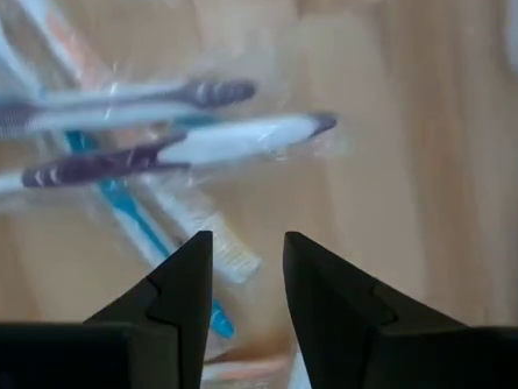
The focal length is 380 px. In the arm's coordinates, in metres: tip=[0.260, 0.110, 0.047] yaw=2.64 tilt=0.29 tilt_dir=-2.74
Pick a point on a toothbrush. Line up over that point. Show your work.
Toothbrush: at (225, 143)
Going straight down, the gripper lands at: (212, 206)
Gap right in the picture ≈ 0.002 m
Gap up in the picture ≈ 0.027 m
Picture right, in the arm's axes = (cos(yaw), sin(yaw)) = (cos(2.64), sin(2.64)) = (-0.877, 0.481)
Picture up, in the arm's axes = (-sin(yaw), cos(yaw)) = (-0.481, -0.877)
Move = gap right · picture right + gap up · picture up = 0.002 · (-0.877, 0.481) + 0.027 · (-0.481, -0.877) = (-0.015, -0.023) m
Goal = tip + move = (0.260, 0.110) + (-0.015, -0.023) = (0.245, 0.087) m
Length of the move = √((-0.015)² + (-0.023)²) = 0.027 m
Lined up to begin with (within 0.02 m)? 0.027 ≥ 0.02, so no
